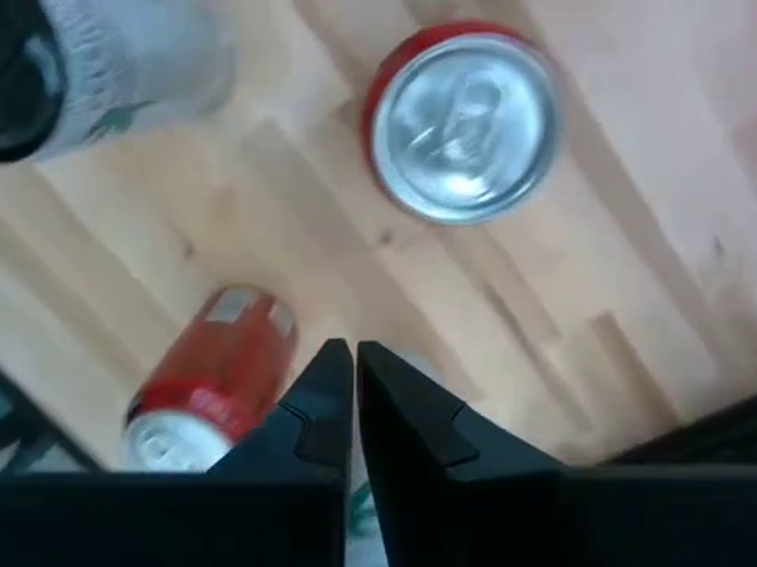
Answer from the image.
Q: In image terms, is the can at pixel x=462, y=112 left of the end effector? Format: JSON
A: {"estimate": false}
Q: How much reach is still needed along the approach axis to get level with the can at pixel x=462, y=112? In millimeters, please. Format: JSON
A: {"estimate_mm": 64}
